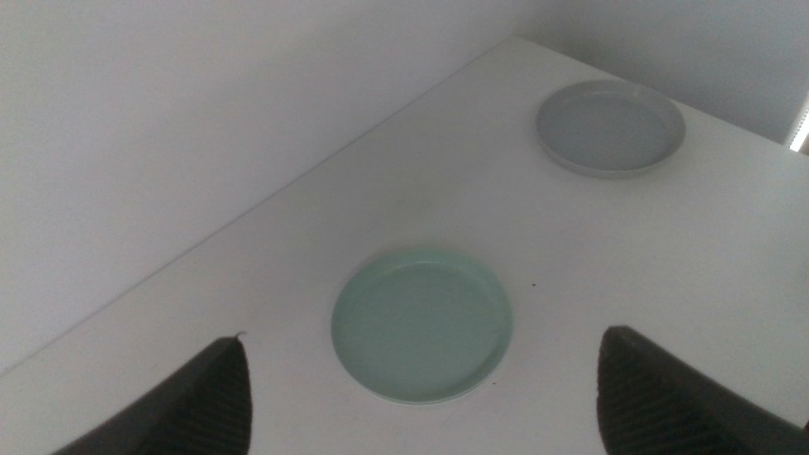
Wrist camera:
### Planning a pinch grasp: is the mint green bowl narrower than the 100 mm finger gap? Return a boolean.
false

